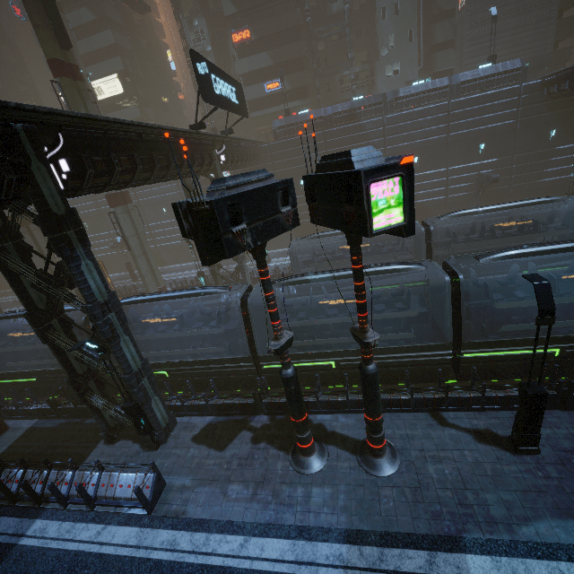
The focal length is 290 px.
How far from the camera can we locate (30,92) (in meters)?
54.8

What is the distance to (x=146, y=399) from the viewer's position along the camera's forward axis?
37.2 feet

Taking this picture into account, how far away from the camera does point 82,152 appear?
9.59m

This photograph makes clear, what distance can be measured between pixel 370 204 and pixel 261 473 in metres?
9.72

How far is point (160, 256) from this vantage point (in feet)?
129

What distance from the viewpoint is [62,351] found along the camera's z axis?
1093 cm

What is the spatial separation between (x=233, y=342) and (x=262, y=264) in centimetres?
873

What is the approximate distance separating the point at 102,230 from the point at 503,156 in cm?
4835

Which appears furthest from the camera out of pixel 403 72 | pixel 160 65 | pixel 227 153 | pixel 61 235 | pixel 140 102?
pixel 160 65

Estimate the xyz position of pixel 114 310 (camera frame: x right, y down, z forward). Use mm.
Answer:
(-6199, 853, 10305)

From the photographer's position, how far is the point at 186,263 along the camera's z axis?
128 feet

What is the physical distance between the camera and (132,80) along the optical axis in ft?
141

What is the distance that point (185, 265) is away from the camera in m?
38.0

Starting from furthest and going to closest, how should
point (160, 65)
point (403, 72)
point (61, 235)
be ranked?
point (160, 65) → point (403, 72) → point (61, 235)

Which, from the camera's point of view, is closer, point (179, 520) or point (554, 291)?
point (179, 520)

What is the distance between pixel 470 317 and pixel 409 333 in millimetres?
3505

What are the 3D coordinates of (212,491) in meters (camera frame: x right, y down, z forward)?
(-2.57, 7.01, 9.87)

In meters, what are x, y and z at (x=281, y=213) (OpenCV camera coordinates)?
(-0.15, -1.83, 7.18)

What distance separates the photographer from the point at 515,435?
902 centimetres

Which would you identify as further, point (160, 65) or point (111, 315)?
point (160, 65)

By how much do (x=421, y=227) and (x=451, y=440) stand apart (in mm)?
11197

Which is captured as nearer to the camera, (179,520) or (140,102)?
(179,520)

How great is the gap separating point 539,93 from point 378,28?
2072 cm
